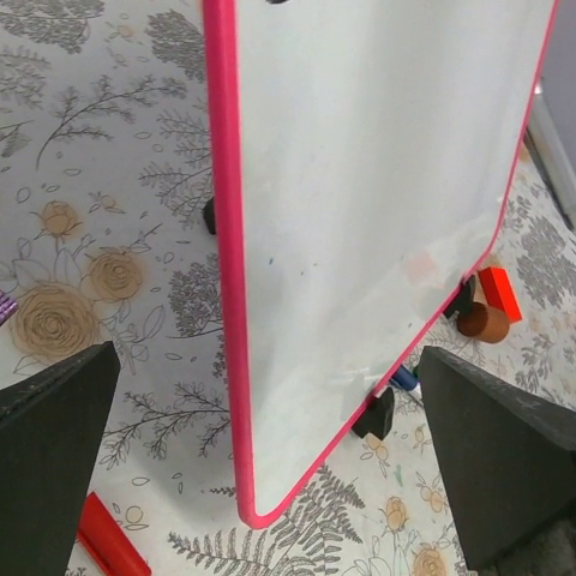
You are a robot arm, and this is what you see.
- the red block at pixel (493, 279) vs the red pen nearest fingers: The red pen
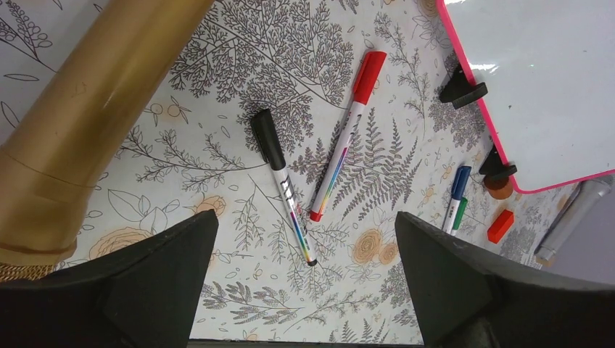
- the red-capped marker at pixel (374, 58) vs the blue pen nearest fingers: The red-capped marker
